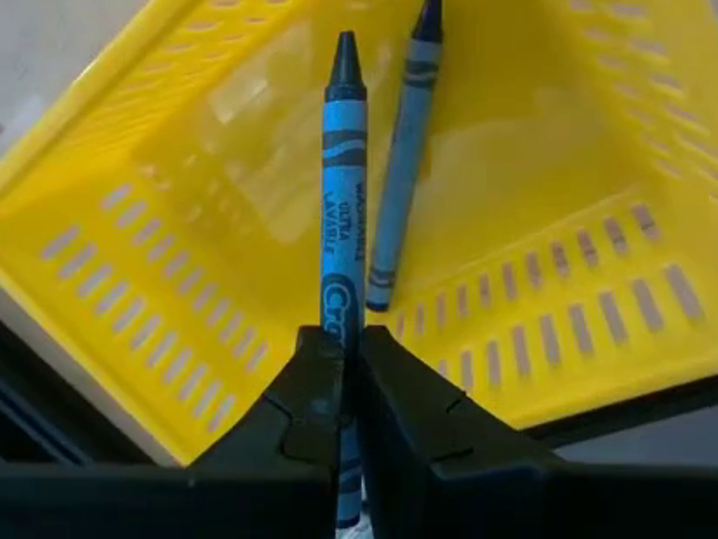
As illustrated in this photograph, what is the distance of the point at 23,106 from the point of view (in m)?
0.17

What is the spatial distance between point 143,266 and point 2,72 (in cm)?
7.9

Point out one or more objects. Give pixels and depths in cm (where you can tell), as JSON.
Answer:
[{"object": "grey crayon", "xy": [405, 167], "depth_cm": 15.3}, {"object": "yellow basket", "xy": [171, 202], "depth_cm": 17.8}, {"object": "blue crayon", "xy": [341, 185]}]

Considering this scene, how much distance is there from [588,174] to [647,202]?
1.5 cm

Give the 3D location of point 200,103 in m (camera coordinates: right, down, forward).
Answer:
(-0.046, -0.048, 0.159)

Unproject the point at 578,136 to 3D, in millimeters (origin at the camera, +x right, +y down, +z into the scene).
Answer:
(54, -33, 147)

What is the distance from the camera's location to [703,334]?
11.3 centimetres

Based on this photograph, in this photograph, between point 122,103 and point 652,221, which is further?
point 652,221

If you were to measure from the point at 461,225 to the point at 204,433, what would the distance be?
97 millimetres

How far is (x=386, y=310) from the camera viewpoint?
17.9 cm

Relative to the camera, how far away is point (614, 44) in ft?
0.38

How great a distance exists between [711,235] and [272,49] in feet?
0.36

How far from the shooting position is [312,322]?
0.20 metres

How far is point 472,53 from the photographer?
5.55 inches

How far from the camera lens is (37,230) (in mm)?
143

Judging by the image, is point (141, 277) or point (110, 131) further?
point (141, 277)

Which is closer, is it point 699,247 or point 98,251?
point 699,247

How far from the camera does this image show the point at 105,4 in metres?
0.15
